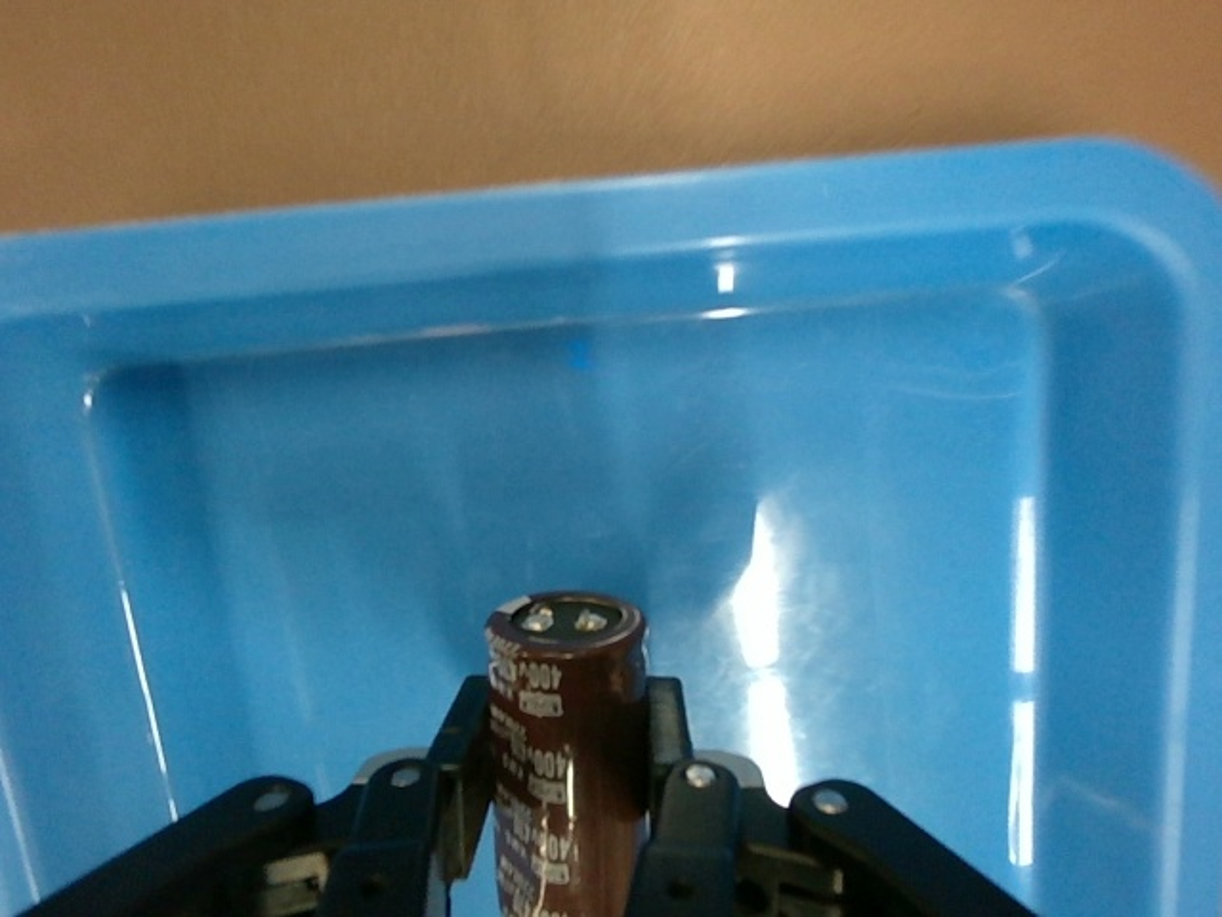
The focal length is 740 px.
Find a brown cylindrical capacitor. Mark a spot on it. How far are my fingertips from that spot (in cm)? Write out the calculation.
Where the fingertips would meet: pixel (570, 746), depth ≈ 16.4 cm
Brown cylindrical capacitor: pixel (566, 669), depth ≈ 12.7 cm
Forward = object depth − fingertip depth = 12.7 − 16.4 = -3.7 cm
Right of the fingertips ≈ 0.2 cm
Down from the fingertips ≈ -2.8 cm
Total distance = √(forward² + right² + down²) = √((-3.7)² + 0.2² + (-2.8)²) = 4.6 cm
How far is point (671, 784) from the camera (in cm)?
11.5
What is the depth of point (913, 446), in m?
0.169
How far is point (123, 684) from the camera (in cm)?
16.9
